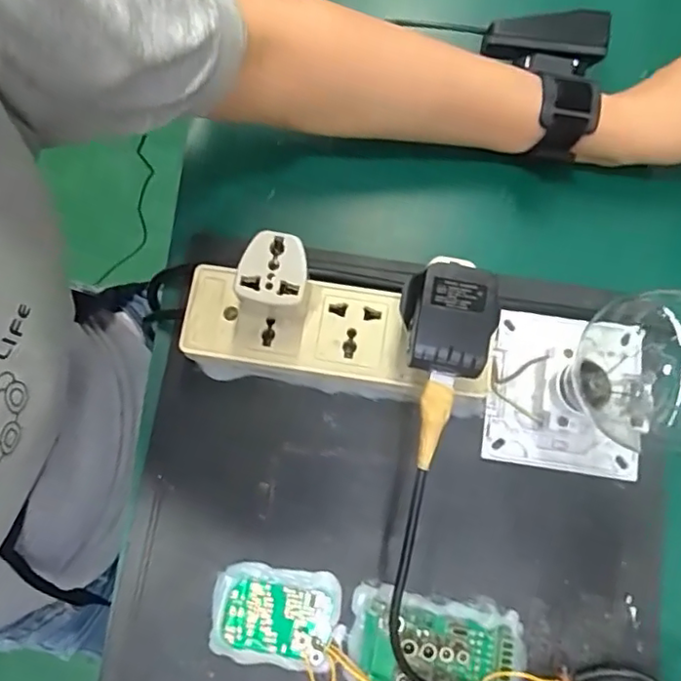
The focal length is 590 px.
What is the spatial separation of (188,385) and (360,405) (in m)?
0.10

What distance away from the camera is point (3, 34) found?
22.1 centimetres

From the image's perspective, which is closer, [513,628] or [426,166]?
[513,628]

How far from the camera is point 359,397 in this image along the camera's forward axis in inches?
13.56

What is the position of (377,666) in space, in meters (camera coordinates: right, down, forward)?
(0.019, 0.174, 0.313)

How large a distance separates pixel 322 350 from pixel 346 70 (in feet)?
0.49

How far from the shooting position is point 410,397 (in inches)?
13.42

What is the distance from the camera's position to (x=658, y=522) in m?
0.33

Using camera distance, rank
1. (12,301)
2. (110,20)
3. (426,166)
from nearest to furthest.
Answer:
1. (110,20)
2. (12,301)
3. (426,166)

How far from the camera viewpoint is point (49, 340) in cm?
31.5

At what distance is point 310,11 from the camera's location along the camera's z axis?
0.30 meters

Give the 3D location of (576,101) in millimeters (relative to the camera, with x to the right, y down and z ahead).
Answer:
(131, -133, 328)

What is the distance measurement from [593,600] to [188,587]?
22.2 cm

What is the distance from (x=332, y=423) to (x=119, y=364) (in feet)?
0.69

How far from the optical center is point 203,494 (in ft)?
1.10

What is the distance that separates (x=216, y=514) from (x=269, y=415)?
0.207ft

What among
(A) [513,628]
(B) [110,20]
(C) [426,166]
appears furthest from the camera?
(C) [426,166]

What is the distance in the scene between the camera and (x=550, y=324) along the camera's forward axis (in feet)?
1.14

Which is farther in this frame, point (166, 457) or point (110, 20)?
point (166, 457)

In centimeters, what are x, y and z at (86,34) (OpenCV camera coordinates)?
(-10.1, -12.2, 23.4)

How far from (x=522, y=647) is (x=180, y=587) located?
0.613 ft

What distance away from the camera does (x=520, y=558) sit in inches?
12.87

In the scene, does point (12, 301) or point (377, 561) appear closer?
point (12, 301)
